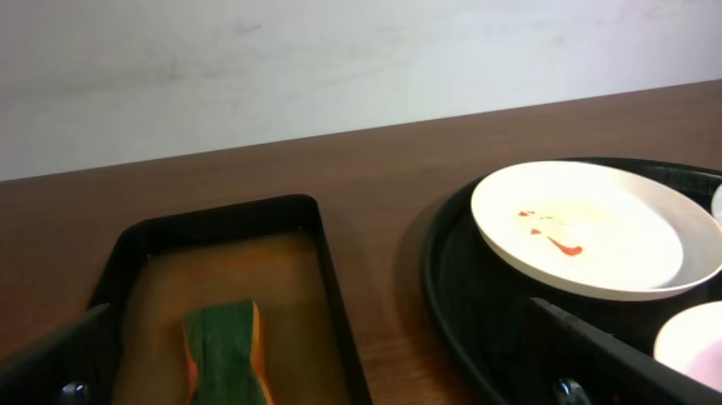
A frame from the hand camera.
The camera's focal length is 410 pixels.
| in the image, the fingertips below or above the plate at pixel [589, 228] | below |
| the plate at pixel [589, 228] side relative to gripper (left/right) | right |
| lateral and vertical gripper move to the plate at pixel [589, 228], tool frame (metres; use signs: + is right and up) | [0.242, -0.127] |
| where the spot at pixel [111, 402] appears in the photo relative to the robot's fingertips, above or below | below |
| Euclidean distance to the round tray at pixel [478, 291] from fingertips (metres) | 0.261 |
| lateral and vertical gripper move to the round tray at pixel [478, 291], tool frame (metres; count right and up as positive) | [0.123, -0.146] |
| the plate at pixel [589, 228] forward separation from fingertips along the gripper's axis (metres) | 0.239 |
